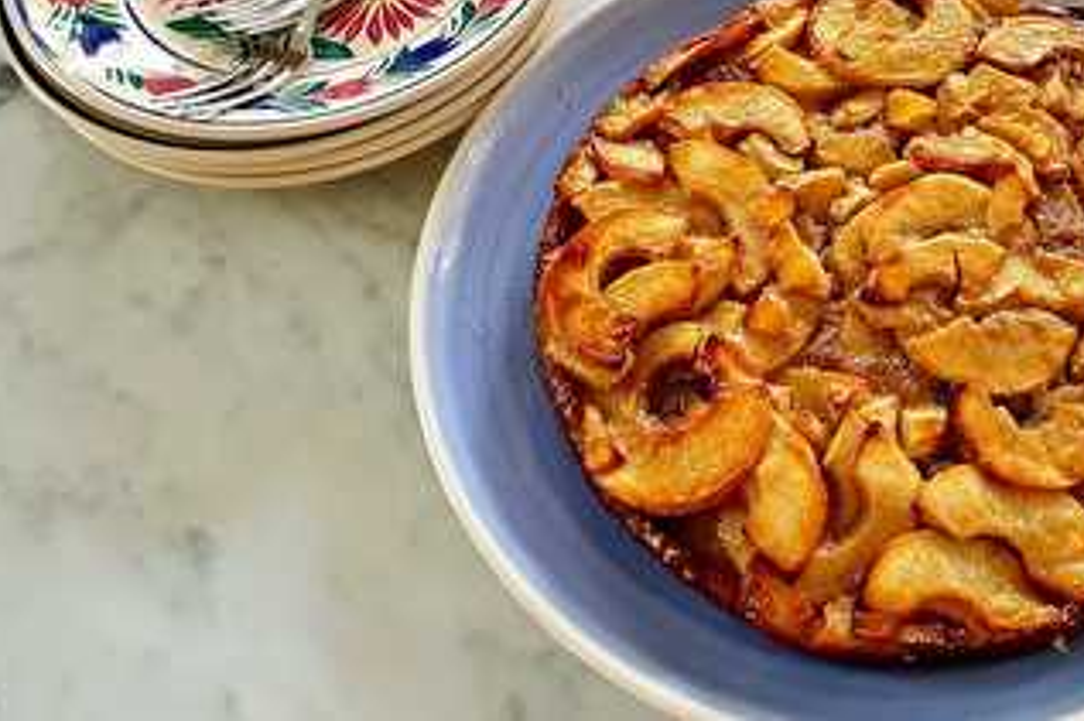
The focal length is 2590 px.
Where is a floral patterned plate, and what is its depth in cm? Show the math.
Pixel: (288, 152)
Edges: (42, 104), (542, 49)
Size in the image = √((542 - 42)² + (104 - 49)²) = 503 px
True size ≈ 15.8 cm
Distance from the camera = focal length · true size / size in the image = 2590 · 15.8 / 503 = 81.4 cm
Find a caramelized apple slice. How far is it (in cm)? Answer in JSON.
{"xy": [1024, 527], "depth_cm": 71.9}
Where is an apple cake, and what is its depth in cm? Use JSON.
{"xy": [911, 319], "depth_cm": 75.8}
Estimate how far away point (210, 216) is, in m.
0.843
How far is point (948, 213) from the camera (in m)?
0.779
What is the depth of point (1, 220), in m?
0.840
